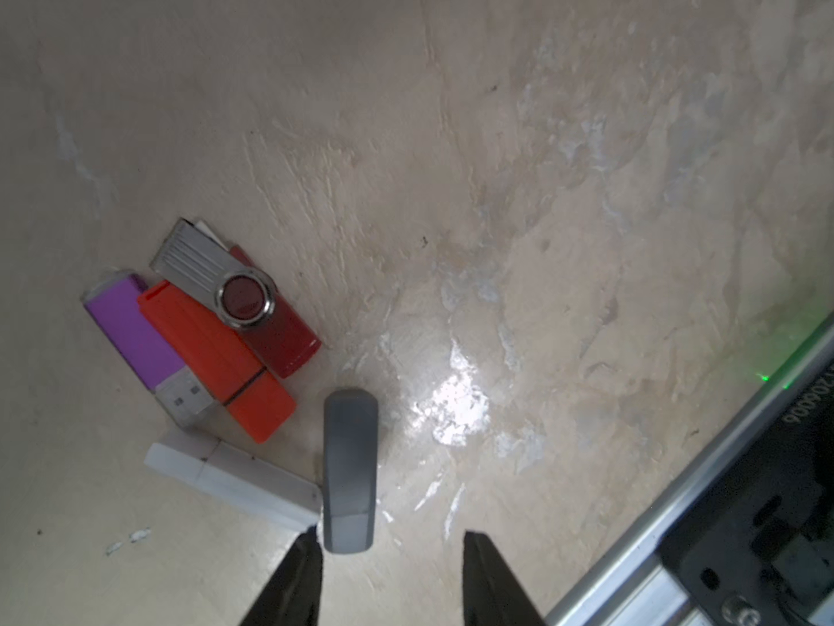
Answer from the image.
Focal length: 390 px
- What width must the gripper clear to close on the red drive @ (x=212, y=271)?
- 0.7 inches
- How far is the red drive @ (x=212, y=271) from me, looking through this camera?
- 4.6 inches
